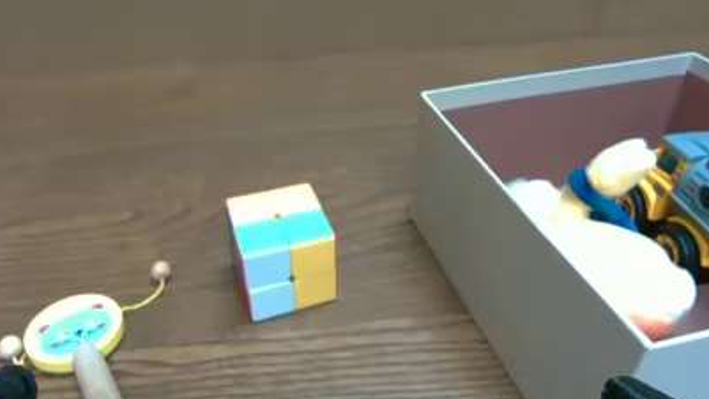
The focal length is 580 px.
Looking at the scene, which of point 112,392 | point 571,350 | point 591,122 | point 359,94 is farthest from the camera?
point 359,94

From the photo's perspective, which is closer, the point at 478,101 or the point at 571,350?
the point at 571,350

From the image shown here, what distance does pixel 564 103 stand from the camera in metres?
0.368

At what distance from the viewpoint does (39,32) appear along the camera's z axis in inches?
21.32

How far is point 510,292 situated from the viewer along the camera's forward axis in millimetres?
267

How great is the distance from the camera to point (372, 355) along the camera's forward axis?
0.294 m

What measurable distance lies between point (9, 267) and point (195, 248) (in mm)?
114

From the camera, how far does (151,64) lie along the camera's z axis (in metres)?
0.578

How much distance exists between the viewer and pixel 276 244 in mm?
289

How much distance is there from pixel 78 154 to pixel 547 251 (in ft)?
1.222

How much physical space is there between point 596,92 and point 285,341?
0.247 metres

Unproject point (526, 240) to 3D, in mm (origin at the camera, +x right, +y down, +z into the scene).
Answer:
(71, 17, 244)

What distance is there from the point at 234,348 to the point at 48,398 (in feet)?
0.302

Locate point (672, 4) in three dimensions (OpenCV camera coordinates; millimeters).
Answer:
(342, -211, 631)

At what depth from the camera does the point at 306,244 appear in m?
0.292

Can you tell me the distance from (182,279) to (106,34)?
0.336m

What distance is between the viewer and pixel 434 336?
1.002ft

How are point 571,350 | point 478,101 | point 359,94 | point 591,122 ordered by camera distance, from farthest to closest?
point 359,94 → point 591,122 → point 478,101 → point 571,350

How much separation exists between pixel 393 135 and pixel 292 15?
19.2 centimetres

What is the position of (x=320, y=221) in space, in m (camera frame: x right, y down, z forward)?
(-0.018, 0.012, 0.303)

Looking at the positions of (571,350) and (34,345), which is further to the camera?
(34,345)

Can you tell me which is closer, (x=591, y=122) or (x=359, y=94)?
(x=591, y=122)

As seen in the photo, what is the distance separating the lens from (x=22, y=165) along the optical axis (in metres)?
0.434
